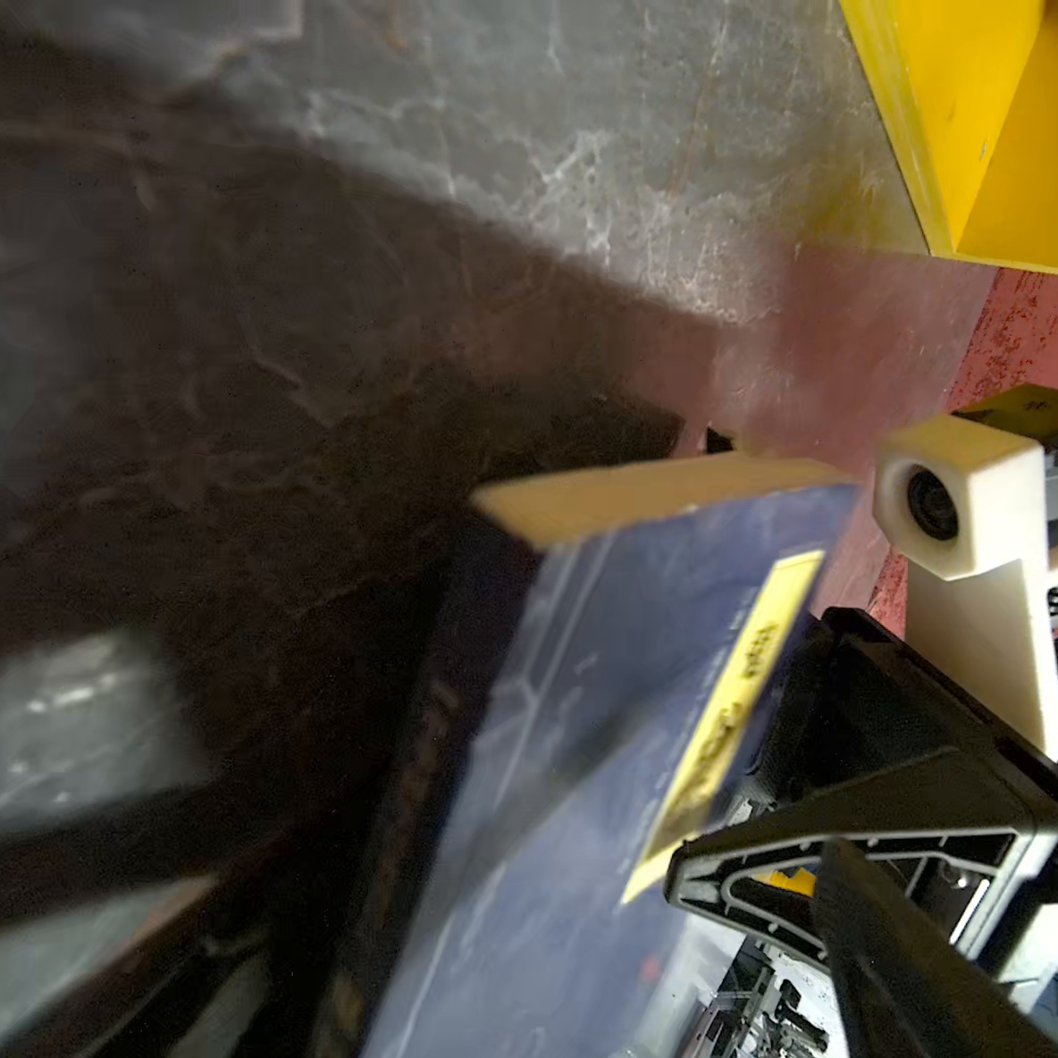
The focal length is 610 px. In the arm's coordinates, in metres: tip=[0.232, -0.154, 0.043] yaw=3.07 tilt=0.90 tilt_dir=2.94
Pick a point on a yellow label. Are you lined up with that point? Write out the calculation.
Yellow label: at (707, 761)
Where the gripper would land, going straight down: (417, 757)
Offset right in the image ≈ 0.051 m
Offset up in the image ≈ -0.023 m
Image right, in the arm's axes = (cos(yaw), sin(yaw)) = (cos(3.07), sin(3.07)) = (-0.997, 0.072)
Image up, in the arm's axes = (-sin(yaw), cos(yaw)) = (-0.072, -0.997)
Move = offset right × image right + offset up × image up = 0.051 × (-0.997, 0.072) + (-0.023) × (-0.072, -0.997) = (-0.049, 0.027) m
Goal = tip + move = (0.232, -0.154) + (-0.049, 0.027) = (0.183, -0.127) m
Length of the move = √((-0.049)² + 0.027²) = 0.056 m
Lined up (within 0.02 m)? 0.056 ≥ 0.02, so no
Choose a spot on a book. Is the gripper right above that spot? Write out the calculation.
Book: at (552, 969)
Where the gripper would land, going straight down: (417, 757)
Offset right in the image ≈ 0.004 m
Offset up in the image ≈ -0.043 m
Image right, in the arm's axes = (cos(yaw), sin(yaw)) = (cos(3.07), sin(3.07)) = (-0.997, 0.072)
Image up, in the arm's axes = (-sin(yaw), cos(yaw)) = (-0.072, -0.997)
Move = offset right × image right + offset up × image up = 0.004 × (-0.997, 0.072) + (-0.043) × (-0.072, -0.997) = (-0.001, 0.043) m
Goal = tip + move = (0.232, -0.154) + (-0.001, 0.043) = (0.231, -0.111) m
Length of the move = √((-0.001)² + 0.043²) = 0.043 m
Lined up (within 0.02 m)? 0.043 ≥ 0.02, so no
